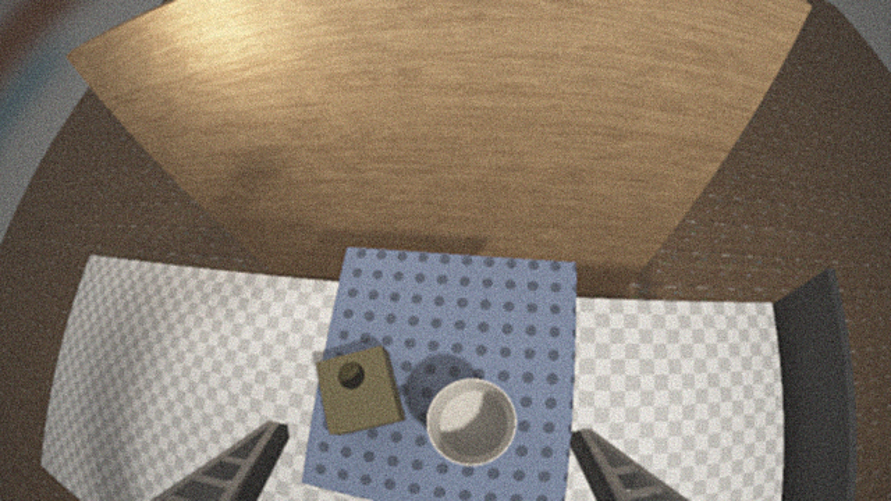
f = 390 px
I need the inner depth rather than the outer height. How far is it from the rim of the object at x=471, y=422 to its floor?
9.0 cm
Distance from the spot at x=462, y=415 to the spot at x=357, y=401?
13.4 cm
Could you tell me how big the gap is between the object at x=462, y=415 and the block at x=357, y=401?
4.2 cm
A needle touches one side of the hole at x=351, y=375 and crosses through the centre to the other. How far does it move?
3.6 cm
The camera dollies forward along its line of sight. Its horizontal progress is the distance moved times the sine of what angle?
27°
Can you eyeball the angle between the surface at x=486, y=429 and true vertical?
90°
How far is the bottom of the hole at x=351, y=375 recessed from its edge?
3.9 cm
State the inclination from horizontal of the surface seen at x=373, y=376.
0°
